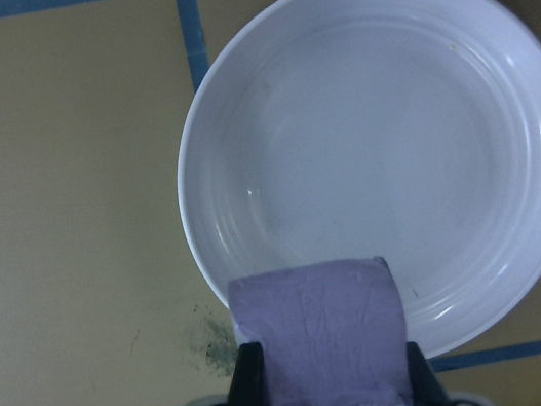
### I'd like the distance from the camera to pixel x=491, y=404.
a) 20.4in
b) 11.5in
b) 11.5in

### I'd like the distance from the camera to pixel x=507, y=318.
a) 20.4in
b) 11.0in
b) 11.0in

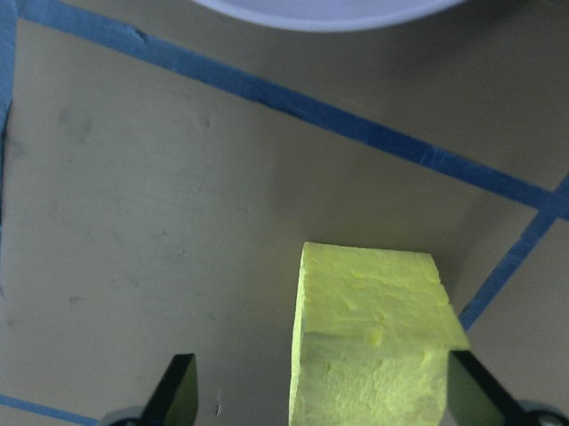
### I'd like the distance from the camera to pixel x=492, y=373.
a) 41.6in
b) 4.3in
c) 19.5in
d) 9.2in
d) 9.2in

### I'd like the distance from the camera to the yellow block seen at x=372, y=341.
a) 5.8in
b) 9.7in
c) 3.4in
a) 5.8in

